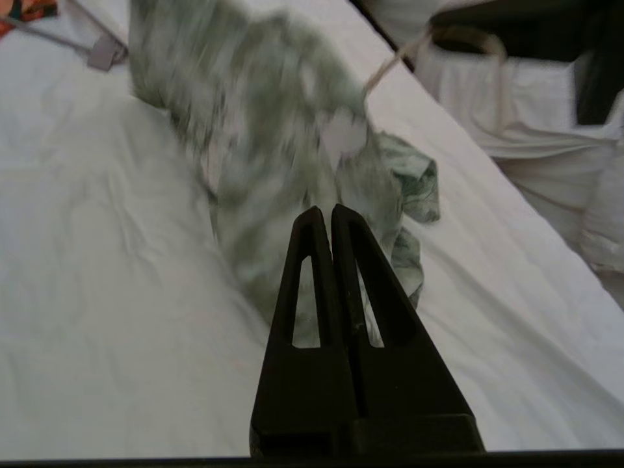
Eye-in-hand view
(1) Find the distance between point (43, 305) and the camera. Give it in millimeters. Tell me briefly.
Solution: About 326 millimetres.
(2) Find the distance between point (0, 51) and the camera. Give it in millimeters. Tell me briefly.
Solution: About 503 millimetres.
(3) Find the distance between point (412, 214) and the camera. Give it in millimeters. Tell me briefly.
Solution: About 514 millimetres.
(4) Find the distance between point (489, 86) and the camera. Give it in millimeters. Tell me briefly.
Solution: About 1004 millimetres.
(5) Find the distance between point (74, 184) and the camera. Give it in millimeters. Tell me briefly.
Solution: About 408 millimetres.
